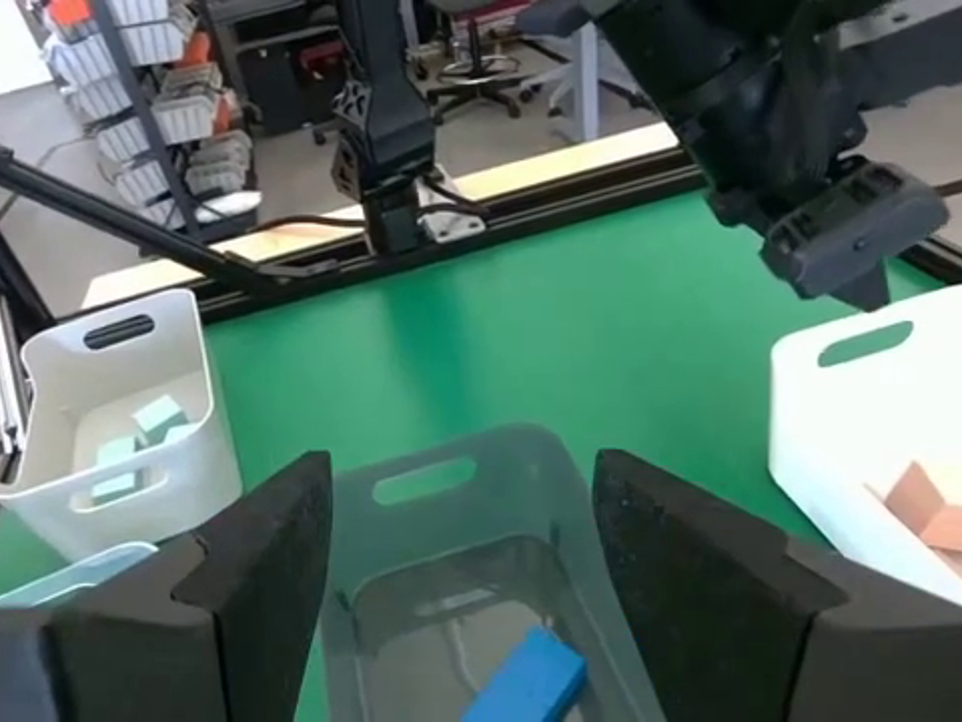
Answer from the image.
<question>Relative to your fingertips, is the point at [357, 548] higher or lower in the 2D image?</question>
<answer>Lower.</answer>
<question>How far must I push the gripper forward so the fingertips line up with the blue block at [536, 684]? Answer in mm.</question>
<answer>121 mm.</answer>
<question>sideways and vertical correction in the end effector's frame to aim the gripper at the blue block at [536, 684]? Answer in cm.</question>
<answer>Right: 5.0 cm, down: 17.6 cm.</answer>
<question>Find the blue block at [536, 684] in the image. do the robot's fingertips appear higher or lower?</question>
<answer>Higher.</answer>
